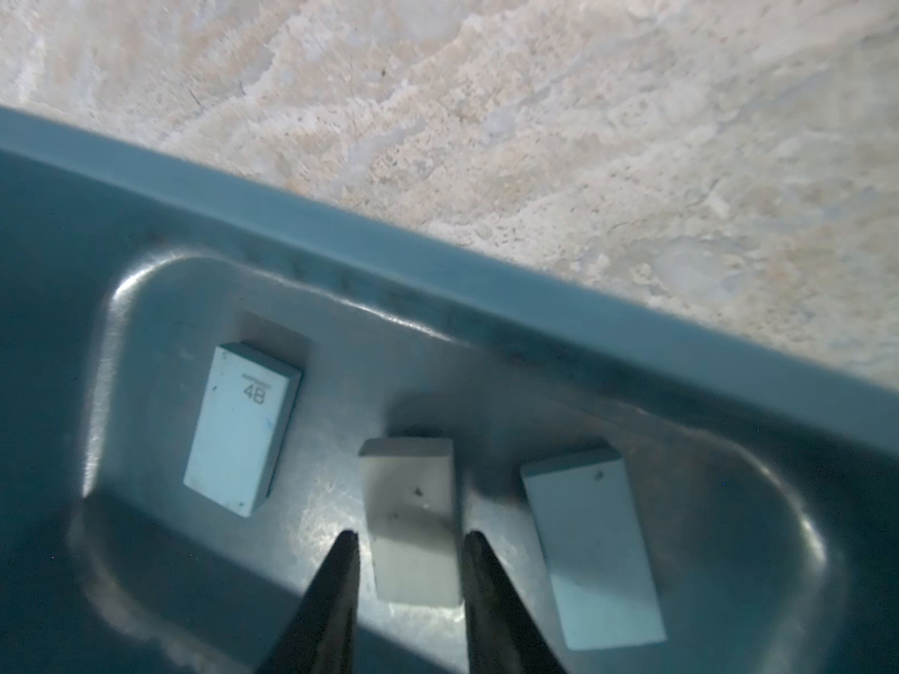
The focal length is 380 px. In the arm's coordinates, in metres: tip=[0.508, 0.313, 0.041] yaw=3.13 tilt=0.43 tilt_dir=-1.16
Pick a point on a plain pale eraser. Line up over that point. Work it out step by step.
Plain pale eraser: at (594, 547)
Spot straight below the gripper: (422, 534)
Offset right in the image ≈ 0.044 m
Offset up in the image ≈ 0.002 m
Image right, in the arm's axes = (cos(yaw), sin(yaw)) = (cos(3.13), sin(3.13)) = (-1.000, 0.012)
Image up, in the arm's axes = (-sin(yaw), cos(yaw)) = (-0.012, -1.000)
Move = offset right * image right + offset up * image up = 0.044 * (-1.000, 0.012) + 0.002 * (-0.012, -1.000) = (-0.044, -0.001) m
Goal = tip + move = (0.508, 0.313) + (-0.044, -0.001) = (0.464, 0.312) m
Distance to move = sqrt((-0.044)^2 + (-0.001)^2) = 0.044 m
Lined up before moving (within 0.02 m)? 0.044 >= 0.02, so no
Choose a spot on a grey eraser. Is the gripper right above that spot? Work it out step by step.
Grey eraser: at (409, 496)
Spot straight below the gripper: (422, 534)
Offset right in the image ≈ -0.003 m
Offset up in the image ≈ 0.010 m
Image right, in the arm's axes = (cos(yaw), sin(yaw)) = (cos(3.13), sin(3.13)) = (-1.000, 0.012)
Image up, in the arm's axes = (-sin(yaw), cos(yaw)) = (-0.012, -1.000)
Move = offset right * image right + offset up * image up = -0.003 * (-1.000, 0.012) + 0.010 * (-0.012, -1.000) = (0.003, -0.010) m
Goal = tip + move = (0.508, 0.313) + (0.003, -0.010) = (0.511, 0.303) m
Distance to move = sqrt(0.003^2 + (-0.010)^2) = 0.010 m
Lined up (within 0.02 m)? 0.010 < 0.02, so yes
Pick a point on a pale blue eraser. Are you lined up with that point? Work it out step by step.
Pale blue eraser: at (240, 429)
Spot straight below the gripper: (422, 534)
Offset right in the image ≈ -0.053 m
Offset up in the image ≈ 0.024 m
Image right, in the arm's axes = (cos(yaw), sin(yaw)) = (cos(3.13), sin(3.13)) = (-1.000, 0.012)
Image up, in the arm's axes = (-sin(yaw), cos(yaw)) = (-0.012, -1.000)
Move = offset right * image right + offset up * image up = -0.053 * (-1.000, 0.012) + 0.024 * (-0.012, -1.000) = (0.053, -0.025) m
Goal = tip + move = (0.508, 0.313) + (0.053, -0.025) = (0.561, 0.288) m
Distance to move = sqrt(0.053^2 + (-0.025)^2) = 0.059 m
Lined up (within 0.02 m)? 0.059 >= 0.02, so no
